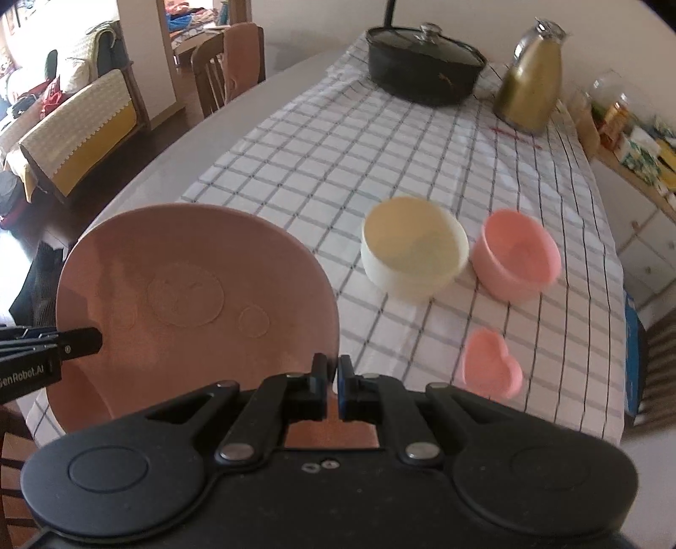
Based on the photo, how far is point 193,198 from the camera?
392 mm

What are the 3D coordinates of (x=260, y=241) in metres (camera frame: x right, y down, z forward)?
(-0.036, -0.023, 0.156)

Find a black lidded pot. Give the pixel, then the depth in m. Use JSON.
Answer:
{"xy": [423, 63], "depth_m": 0.462}

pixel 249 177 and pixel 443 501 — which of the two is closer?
pixel 443 501

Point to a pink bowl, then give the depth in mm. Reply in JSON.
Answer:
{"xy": [515, 258], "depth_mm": 357}

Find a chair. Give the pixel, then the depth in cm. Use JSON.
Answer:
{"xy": [227, 63], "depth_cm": 88.6}

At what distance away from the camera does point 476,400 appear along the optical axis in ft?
0.25

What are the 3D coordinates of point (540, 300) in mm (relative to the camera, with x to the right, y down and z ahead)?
(266, 16, 336)

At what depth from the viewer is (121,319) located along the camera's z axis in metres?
0.17

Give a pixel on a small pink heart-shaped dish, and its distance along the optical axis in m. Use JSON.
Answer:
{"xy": [490, 371], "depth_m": 0.280}

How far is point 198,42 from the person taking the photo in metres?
2.38

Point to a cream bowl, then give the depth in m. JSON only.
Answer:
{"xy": [413, 248], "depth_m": 0.354}

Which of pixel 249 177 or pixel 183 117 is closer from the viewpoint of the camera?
pixel 249 177

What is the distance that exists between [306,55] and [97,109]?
1.20 metres

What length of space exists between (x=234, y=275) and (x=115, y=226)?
0.08m

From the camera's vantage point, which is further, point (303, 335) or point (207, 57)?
point (207, 57)

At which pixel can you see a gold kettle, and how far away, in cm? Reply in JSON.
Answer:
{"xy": [532, 80], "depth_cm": 45.5}

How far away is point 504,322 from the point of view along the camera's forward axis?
0.32 meters

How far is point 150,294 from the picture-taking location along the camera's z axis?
0.17m

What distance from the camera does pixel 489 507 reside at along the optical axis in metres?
0.04

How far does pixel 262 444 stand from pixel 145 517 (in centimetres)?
2.9

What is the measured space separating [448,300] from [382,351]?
0.10 m

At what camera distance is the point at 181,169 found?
42.3 centimetres
